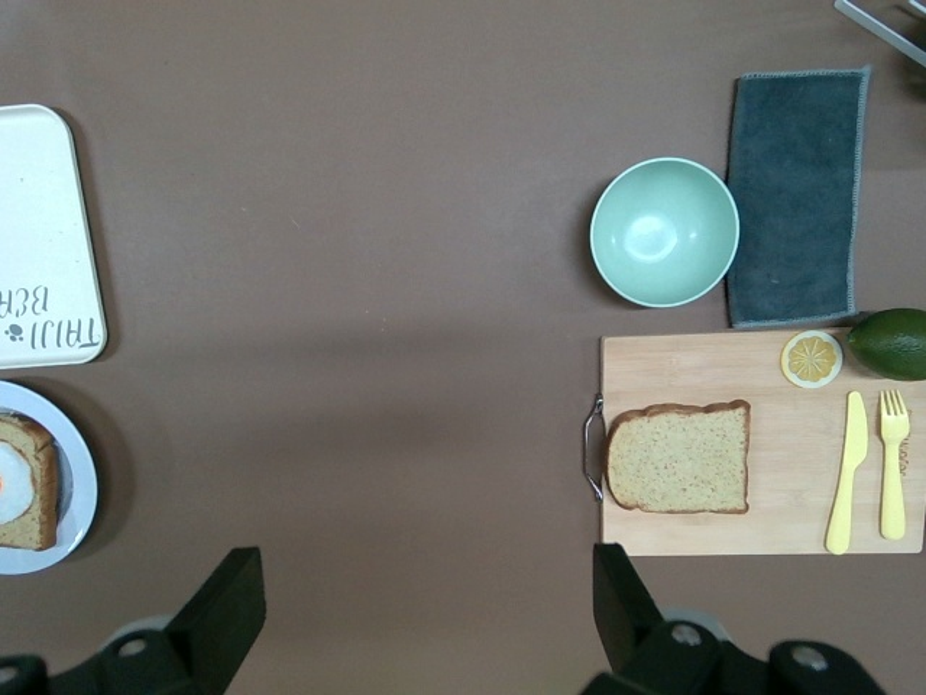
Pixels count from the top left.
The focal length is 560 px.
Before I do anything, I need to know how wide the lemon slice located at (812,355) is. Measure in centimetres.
Close to 5.9 centimetres.

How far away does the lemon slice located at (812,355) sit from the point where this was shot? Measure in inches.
About 21.7 inches from the camera.

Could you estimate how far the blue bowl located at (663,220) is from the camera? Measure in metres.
0.543 metres from the camera.

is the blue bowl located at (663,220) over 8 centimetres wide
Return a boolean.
true

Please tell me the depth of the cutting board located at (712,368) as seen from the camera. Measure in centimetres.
The depth is 56.3 centimetres.

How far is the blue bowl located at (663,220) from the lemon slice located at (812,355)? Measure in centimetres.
Looks like 20.1 centimetres.

